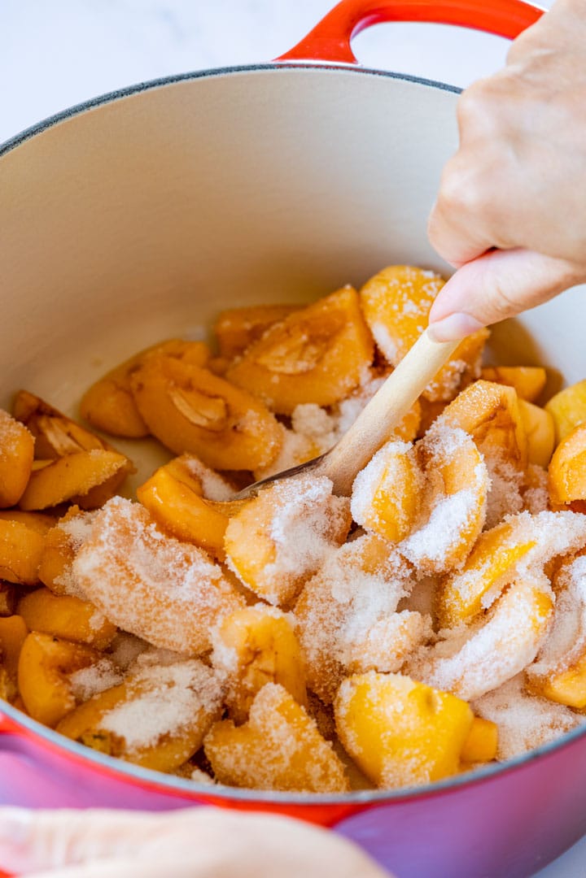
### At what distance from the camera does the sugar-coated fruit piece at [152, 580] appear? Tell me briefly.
That's 49.2 cm.

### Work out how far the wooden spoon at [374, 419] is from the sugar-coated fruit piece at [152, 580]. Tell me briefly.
Roughly 10.3 cm.

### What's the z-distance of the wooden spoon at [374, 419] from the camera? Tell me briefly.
51.9 cm from the camera.

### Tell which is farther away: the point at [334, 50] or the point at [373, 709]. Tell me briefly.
That would be the point at [334, 50].

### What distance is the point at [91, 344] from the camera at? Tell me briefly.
The point at [91, 344] sits about 61.3 cm away.

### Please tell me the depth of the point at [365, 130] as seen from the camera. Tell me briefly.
Depth: 56.9 cm.

